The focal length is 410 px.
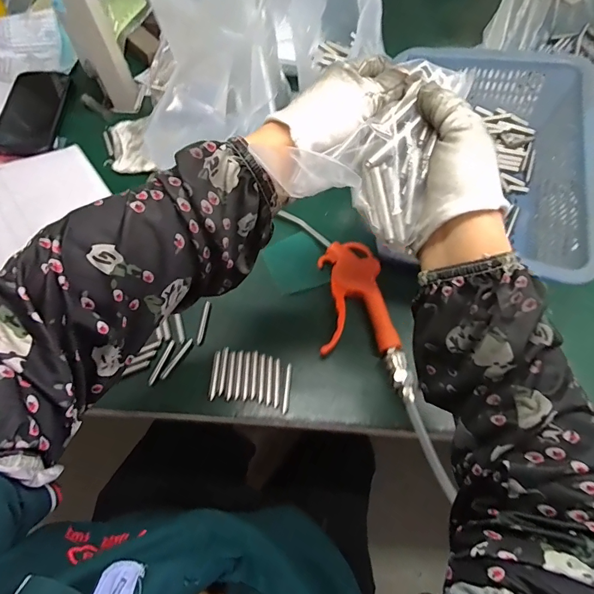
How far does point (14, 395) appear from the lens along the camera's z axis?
0.204 meters

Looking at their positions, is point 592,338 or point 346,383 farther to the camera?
point 592,338

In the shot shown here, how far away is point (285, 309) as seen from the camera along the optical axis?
463mm

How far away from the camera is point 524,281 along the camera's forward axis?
0.744 ft

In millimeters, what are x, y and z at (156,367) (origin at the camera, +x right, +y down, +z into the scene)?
(-148, 74, 429)

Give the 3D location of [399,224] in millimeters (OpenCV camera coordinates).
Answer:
(67, -47, 265)

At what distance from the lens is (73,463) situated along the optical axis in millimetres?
686

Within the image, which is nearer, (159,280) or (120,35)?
(159,280)

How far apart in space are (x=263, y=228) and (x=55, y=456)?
0.188 m

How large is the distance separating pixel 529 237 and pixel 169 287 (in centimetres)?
41.3

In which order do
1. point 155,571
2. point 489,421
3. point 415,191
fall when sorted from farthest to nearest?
point 415,191 → point 489,421 → point 155,571

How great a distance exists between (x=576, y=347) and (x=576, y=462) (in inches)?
13.24

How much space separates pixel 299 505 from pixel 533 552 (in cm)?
37.0

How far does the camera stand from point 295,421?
40.3cm

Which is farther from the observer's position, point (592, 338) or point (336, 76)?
point (592, 338)

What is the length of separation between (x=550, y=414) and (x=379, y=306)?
0.225m

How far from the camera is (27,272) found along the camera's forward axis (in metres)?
0.224

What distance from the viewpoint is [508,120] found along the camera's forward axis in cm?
53.4

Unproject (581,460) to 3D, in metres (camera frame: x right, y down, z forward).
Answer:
(0.158, 0.091, 0.226)

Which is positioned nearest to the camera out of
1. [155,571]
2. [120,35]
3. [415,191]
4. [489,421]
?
[155,571]

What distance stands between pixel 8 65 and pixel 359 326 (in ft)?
2.283

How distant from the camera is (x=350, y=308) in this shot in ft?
1.482

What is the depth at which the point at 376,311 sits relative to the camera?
435 mm
